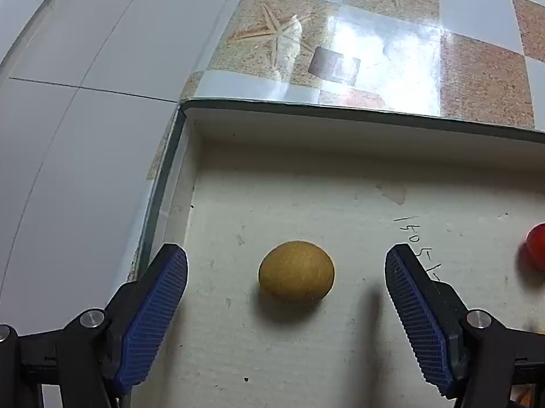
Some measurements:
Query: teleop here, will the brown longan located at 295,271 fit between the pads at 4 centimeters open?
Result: yes
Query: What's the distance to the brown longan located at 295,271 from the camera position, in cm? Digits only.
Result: 11.5
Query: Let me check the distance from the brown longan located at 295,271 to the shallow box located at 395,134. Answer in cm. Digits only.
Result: 6.6
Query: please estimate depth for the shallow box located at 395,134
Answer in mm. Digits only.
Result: 136
